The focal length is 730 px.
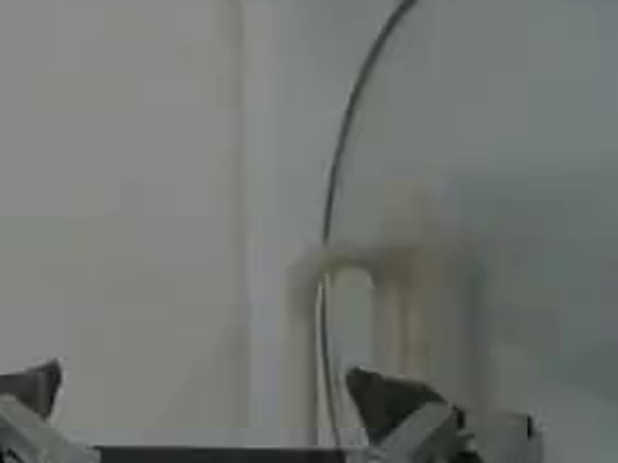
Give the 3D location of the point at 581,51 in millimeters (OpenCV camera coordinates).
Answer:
(79, -53, 231)

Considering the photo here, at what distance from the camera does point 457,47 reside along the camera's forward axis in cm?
29.1

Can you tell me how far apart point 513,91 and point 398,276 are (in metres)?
0.12

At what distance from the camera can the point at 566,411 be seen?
0.25m

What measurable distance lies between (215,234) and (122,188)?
86 millimetres

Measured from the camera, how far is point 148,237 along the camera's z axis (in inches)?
22.40

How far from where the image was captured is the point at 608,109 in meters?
0.22

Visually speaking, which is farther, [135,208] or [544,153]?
[135,208]

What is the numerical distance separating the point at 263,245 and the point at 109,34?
0.663 ft

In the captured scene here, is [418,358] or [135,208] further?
[135,208]

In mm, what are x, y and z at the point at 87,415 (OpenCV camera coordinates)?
(-177, 147, 565)

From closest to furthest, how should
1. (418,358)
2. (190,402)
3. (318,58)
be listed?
(418,358), (318,58), (190,402)

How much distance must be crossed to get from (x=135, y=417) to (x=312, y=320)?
20.6 centimetres

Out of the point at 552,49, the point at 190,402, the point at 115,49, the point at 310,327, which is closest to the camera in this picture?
the point at 552,49

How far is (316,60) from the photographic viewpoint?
430 millimetres

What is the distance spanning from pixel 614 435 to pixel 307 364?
265 millimetres

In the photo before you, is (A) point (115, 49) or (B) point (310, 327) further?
(A) point (115, 49)

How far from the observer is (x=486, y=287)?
28.8 centimetres

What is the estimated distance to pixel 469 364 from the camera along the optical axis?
0.30 m

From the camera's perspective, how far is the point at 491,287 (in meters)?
0.28

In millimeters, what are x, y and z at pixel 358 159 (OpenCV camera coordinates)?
(24, -37, 383)

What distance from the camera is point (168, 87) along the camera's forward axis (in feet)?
1.84

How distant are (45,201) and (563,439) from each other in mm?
405
